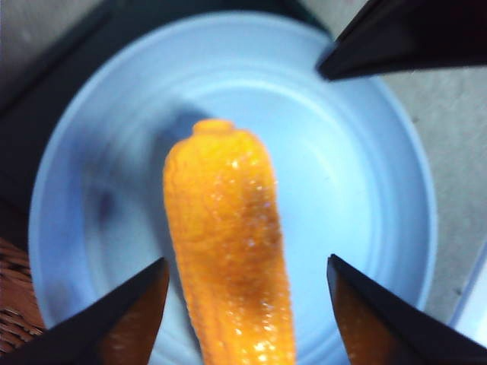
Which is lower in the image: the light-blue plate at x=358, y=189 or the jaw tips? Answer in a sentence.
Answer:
In the image, the jaw tips appear lower than the light-blue plate at x=358, y=189.
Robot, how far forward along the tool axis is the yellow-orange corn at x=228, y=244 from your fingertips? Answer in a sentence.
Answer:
The remaining forward travel before the fingers are even with the yellow-orange corn at x=228, y=244 is 2.8 centimeters.
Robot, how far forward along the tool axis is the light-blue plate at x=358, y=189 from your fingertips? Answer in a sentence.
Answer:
The remaining forward travel before the fingers are even with the light-blue plate at x=358, y=189 is 15.0 centimeters.
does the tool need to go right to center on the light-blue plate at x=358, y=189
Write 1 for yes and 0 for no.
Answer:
1
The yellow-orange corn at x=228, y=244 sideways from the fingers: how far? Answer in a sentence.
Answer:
The left/right displacement of the yellow-orange corn at x=228, y=244 relative to the tool tip is 1.0 centimeters left.
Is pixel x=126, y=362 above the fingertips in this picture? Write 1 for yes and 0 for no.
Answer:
0.
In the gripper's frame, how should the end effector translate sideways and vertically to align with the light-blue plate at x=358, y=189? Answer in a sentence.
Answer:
To center the light-blue plate at x=358, y=189 on the tool axis, the gripper moves 8.5 centimeters right and 3.0 centimeters down.
